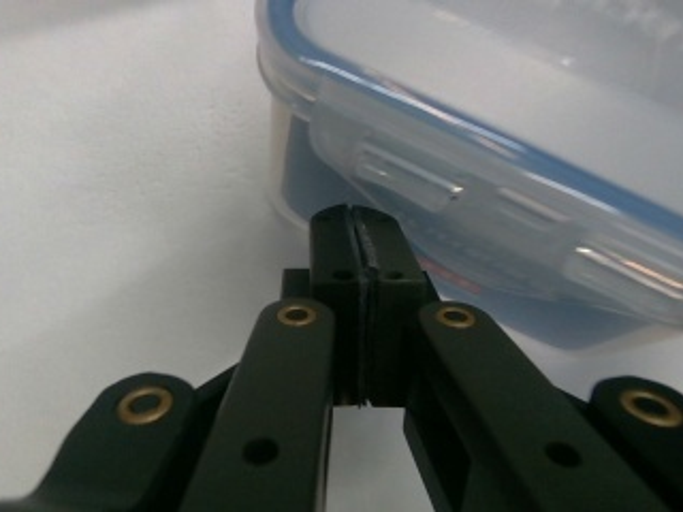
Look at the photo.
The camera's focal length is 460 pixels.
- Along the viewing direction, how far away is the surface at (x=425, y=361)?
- It's 2.9 inches away.
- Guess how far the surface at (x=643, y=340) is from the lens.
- 5.6 inches.
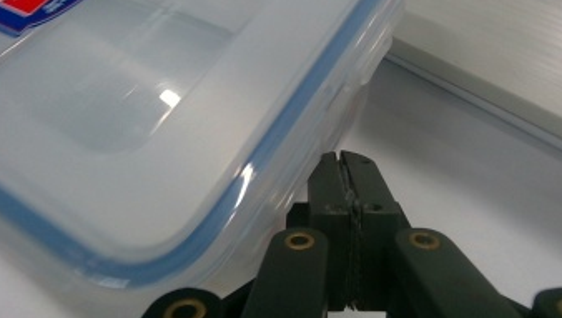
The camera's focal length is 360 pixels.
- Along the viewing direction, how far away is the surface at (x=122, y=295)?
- It's 4.5 inches away.
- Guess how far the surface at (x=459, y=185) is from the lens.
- 5.4 inches.
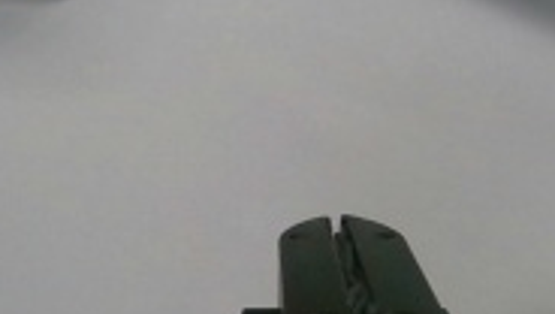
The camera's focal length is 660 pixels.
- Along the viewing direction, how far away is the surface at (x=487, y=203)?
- It's 6.9 inches away.
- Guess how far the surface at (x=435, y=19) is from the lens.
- 8.5 inches.
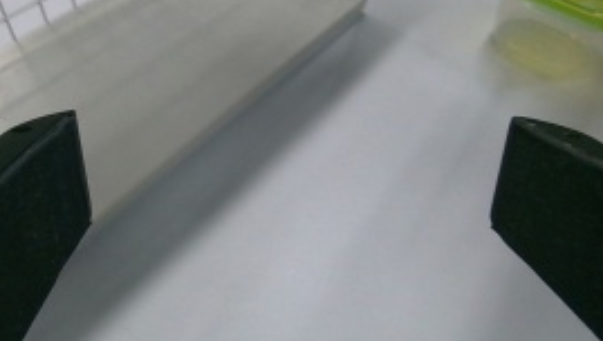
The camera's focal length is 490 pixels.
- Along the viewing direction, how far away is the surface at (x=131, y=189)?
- It's 10.2 inches away.
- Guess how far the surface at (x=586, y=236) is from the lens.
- 3.2 inches.
